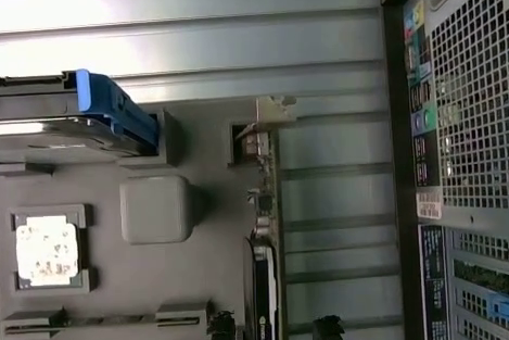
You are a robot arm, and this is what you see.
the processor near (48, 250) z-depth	30.4 cm
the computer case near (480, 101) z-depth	22.0 cm
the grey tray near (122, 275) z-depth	32.0 cm
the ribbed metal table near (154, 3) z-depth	32.2 cm
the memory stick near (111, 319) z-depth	30.9 cm
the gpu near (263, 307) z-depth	24.7 cm
